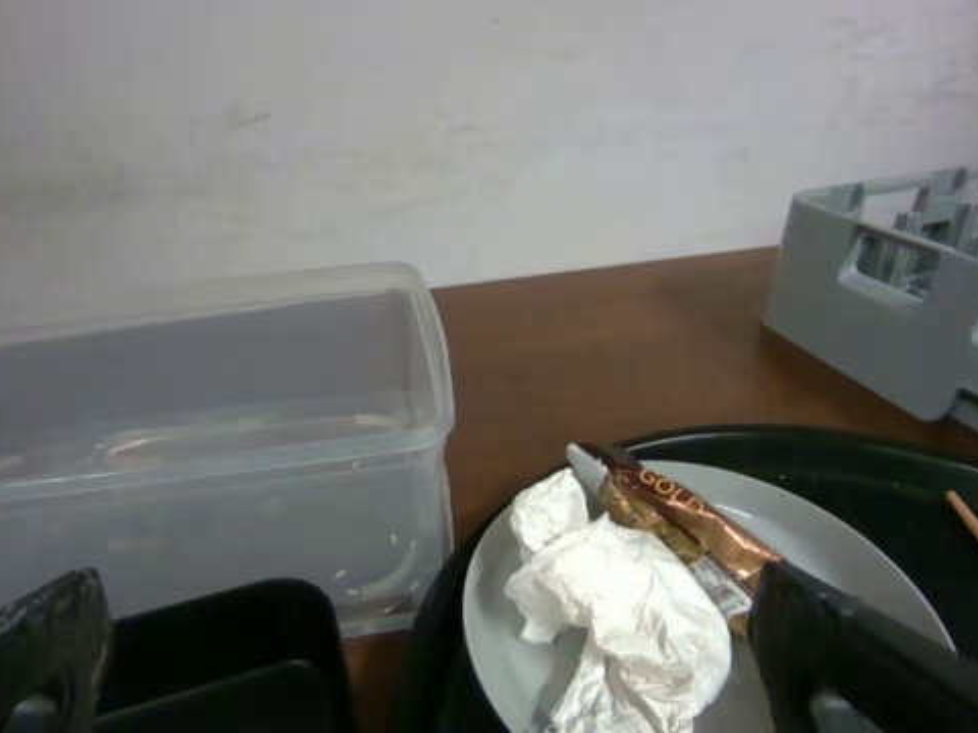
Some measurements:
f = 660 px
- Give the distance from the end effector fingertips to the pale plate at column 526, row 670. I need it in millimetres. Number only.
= 201
